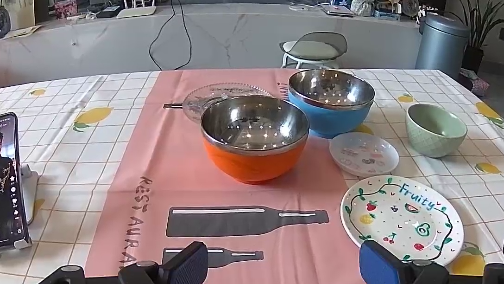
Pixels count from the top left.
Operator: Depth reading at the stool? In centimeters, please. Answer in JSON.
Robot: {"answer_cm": 133.0}
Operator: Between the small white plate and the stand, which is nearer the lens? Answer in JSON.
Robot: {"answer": "stand"}
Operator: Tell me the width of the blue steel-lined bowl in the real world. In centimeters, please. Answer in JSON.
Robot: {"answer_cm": 11.0}
